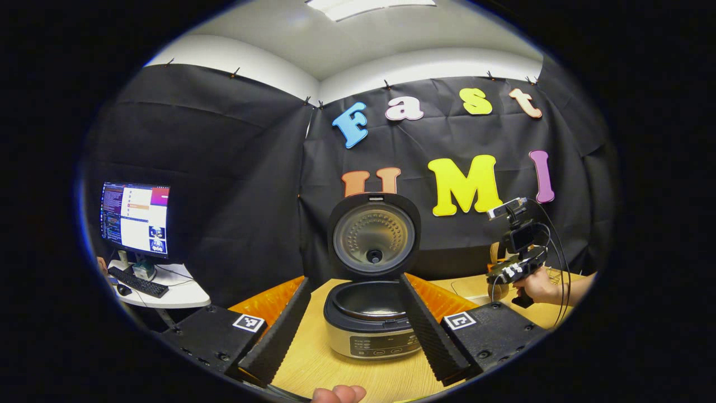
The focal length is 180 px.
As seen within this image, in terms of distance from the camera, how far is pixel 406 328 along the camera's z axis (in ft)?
0.62

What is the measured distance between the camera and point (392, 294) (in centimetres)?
35.4

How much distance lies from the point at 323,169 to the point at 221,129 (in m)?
0.66

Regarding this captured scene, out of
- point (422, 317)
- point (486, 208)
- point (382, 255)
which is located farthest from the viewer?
point (486, 208)

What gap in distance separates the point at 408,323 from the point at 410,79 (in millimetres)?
1399

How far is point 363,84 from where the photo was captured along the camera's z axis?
1508 mm

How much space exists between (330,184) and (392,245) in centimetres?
66.9

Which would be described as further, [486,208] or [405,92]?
[405,92]

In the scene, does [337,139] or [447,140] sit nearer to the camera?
[447,140]

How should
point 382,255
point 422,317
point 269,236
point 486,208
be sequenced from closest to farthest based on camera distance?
point 422,317 → point 382,255 → point 486,208 → point 269,236

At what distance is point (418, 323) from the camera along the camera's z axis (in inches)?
3.30

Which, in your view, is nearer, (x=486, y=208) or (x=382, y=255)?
(x=382, y=255)

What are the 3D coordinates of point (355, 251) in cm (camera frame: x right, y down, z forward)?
(-0.4, 12.8, 41.1)

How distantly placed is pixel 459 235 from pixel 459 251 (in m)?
0.08

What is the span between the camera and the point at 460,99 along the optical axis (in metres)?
0.70

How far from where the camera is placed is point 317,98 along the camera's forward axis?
182.4 centimetres

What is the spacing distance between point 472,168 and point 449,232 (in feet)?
1.12

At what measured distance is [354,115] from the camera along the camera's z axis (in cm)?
102.5

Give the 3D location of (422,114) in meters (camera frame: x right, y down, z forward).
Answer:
(0.357, -0.557, 0.815)

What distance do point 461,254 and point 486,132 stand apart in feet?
2.19

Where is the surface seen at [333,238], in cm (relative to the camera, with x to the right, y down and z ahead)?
(-5.5, 9.0, 39.4)

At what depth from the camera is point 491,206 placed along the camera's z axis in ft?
1.97

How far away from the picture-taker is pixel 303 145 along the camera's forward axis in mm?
1110
